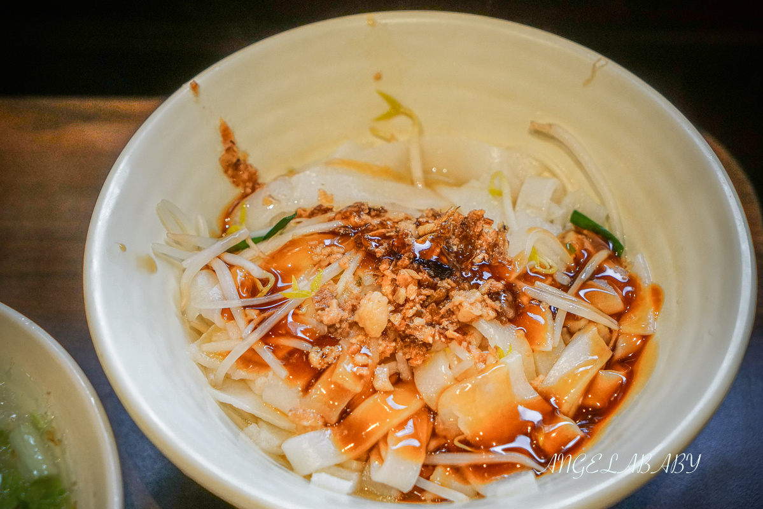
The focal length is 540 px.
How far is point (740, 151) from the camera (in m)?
0.177
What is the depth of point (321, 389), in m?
0.117
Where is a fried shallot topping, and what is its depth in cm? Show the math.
Location: (417, 280)
Edge pixels: (314, 295), (508, 272)
Apparent size = √((508 - 314)² + (295 - 272)²) = 195 px
True size ≈ 4.5 cm
Depth = focal length × true size / apparent size = 540 × 4.5 / 195 = 12.5 cm
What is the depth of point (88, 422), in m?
0.124
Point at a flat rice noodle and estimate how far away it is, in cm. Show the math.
Location: (336, 186)
Edge pixels: (245, 200), (447, 200)
Apparent size = 447 - 245 = 202 px
True size ≈ 5.7 cm
Depth = focal length × true size / apparent size = 540 × 5.7 / 202 = 15.2 cm
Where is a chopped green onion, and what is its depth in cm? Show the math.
Location: (267, 235)
Edge pixels: (229, 252), (296, 216)
Apparent size = √((296 - 229)² + (252 - 216)²) = 76 px
True size ≈ 2.0 cm
Depth = focal length × true size / apparent size = 540 × 2.0 / 76 = 14.2 cm
